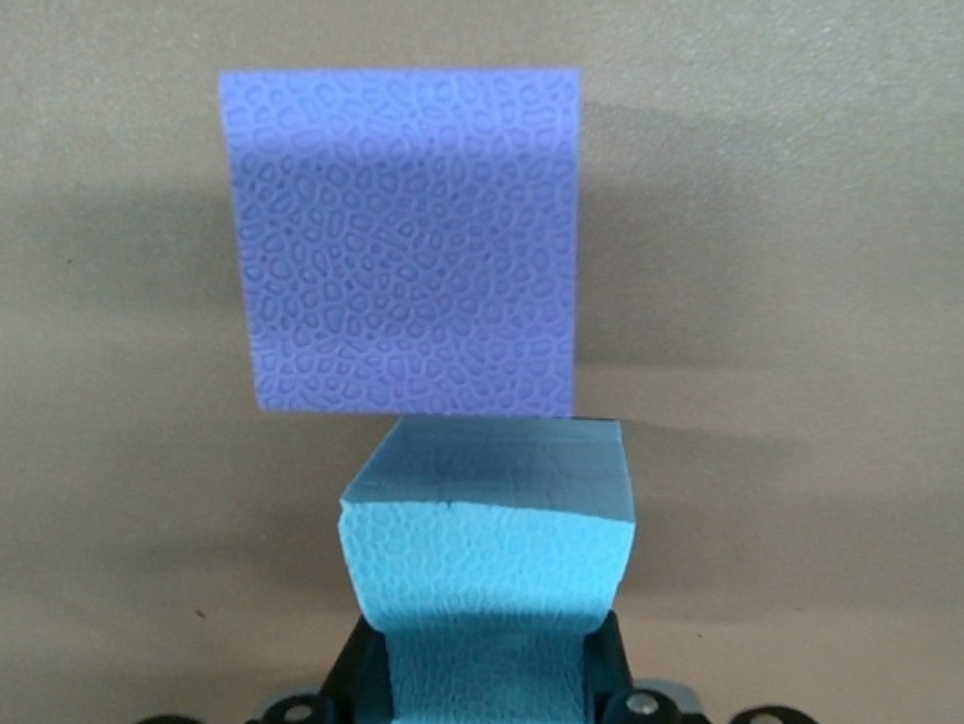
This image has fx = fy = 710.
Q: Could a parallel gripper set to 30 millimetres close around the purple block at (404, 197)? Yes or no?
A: No.
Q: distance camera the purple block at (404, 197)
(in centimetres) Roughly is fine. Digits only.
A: 12
